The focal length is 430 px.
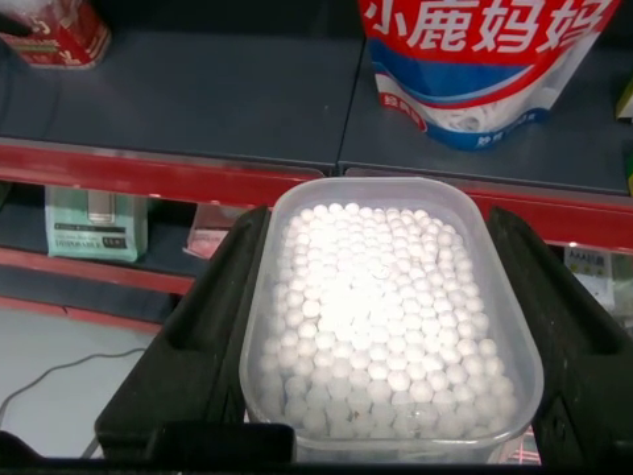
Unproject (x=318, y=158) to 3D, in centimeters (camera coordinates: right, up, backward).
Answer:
(0.2, 5.7, -31.6)

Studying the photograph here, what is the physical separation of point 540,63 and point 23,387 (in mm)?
1517

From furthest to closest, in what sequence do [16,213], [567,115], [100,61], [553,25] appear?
[16,213]
[100,61]
[567,115]
[553,25]

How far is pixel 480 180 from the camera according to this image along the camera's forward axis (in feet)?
0.949

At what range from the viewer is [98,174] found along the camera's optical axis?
1.234 feet

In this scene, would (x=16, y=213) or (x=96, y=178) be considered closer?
(x=96, y=178)

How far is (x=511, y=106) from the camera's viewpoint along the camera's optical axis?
0.888 feet

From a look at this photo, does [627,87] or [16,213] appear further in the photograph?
[16,213]

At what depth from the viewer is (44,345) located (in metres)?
1.327

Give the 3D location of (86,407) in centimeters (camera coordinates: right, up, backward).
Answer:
(-64.0, -47.4, -123.9)

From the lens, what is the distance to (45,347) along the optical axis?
1323 millimetres

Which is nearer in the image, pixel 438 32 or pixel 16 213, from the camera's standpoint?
pixel 438 32

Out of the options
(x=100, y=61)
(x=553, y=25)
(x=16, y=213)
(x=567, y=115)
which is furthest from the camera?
(x=16, y=213)

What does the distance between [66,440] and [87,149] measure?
3.815 feet

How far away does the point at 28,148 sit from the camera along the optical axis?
1.245ft

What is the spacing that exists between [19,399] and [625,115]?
1.545 m

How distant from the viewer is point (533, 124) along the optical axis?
0.298 metres

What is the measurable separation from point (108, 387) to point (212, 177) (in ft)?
3.761

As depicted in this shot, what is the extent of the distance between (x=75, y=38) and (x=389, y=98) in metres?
0.283

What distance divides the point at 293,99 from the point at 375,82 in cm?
6.6

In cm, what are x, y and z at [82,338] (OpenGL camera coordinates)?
(-69.2, -30.1, -132.0)

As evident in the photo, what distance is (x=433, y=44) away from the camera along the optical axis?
0.810 feet

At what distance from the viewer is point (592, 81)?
0.305 meters
